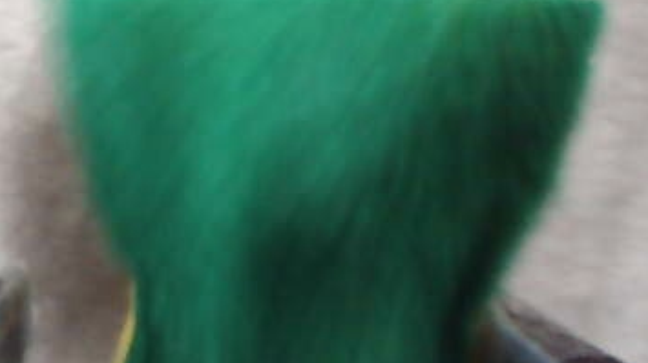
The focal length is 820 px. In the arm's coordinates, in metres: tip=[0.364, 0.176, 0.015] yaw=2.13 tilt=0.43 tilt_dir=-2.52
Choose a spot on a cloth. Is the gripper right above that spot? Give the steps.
Cloth: at (320, 247)
Where the gripper would land: (241, 291)
Error right in the image ≈ 0.010 m
Error up in the image ≈ 0.010 m
Image right, in the arm's axes = (cos(yaw), sin(yaw)) = (cos(2.13), sin(2.13)) = (-0.531, 0.848)
Image up, in the arm's axes = (-sin(yaw), cos(yaw)) = (-0.848, -0.531)
Move = error right × image right + error up × image up = 0.010 × (-0.531, 0.848) + 0.010 × (-0.848, -0.531) = (-0.014, 0.003) m
Goal = tip + move = (0.364, 0.176) + (-0.014, 0.003) = (0.350, 0.179) m
Distance to move = √((-0.014)² + 0.003²) = 0.014 m
Lined up (within 0.02 m)? 0.014 < 0.02, so yes
